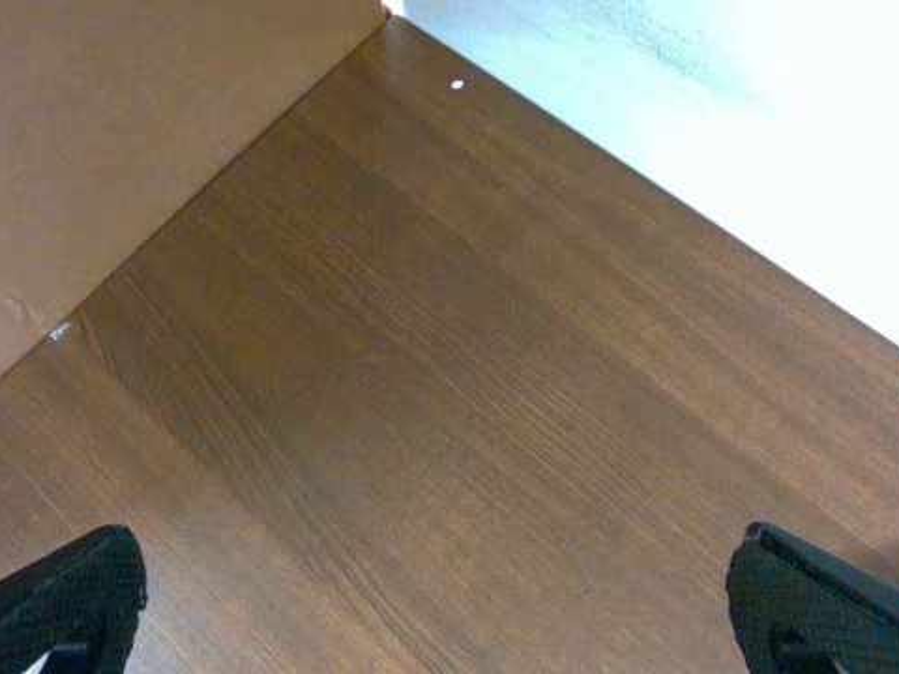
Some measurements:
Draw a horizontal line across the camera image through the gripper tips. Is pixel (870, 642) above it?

no

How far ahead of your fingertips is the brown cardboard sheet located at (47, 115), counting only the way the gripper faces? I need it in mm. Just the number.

344

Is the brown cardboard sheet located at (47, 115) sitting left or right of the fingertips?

left

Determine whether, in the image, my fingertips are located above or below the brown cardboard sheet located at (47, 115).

below

